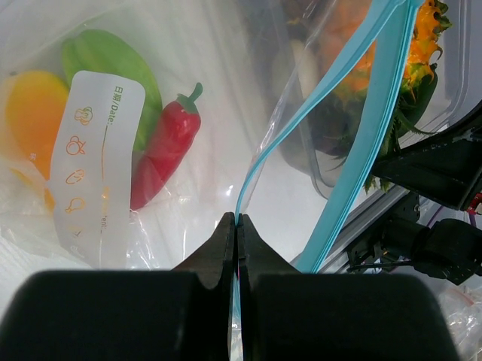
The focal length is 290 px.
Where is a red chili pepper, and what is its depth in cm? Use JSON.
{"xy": [178, 127], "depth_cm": 24.9}
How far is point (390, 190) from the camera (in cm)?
53.4
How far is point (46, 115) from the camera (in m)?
0.230
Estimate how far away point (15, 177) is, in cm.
23.2
